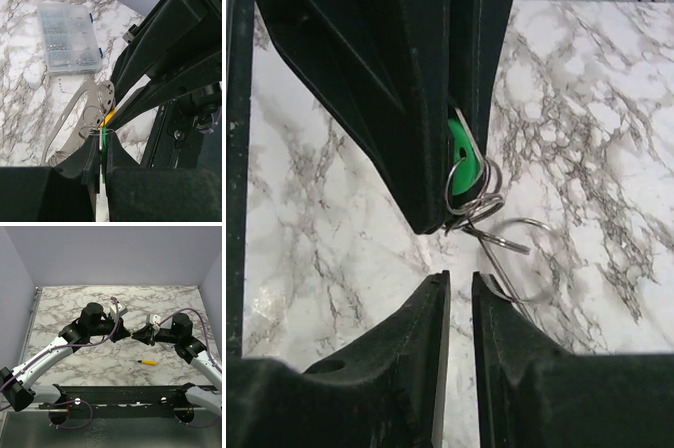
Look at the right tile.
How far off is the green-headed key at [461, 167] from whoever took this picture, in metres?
0.121 metres.
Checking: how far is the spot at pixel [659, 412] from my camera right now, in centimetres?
That's 2.9 centimetres.
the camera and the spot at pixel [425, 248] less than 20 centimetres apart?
No
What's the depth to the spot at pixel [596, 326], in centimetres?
Estimated at 41.7 centimetres.
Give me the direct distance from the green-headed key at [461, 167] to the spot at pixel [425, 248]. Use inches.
Roughly 12.9 inches in a straight line.
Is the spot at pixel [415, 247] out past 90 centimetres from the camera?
No
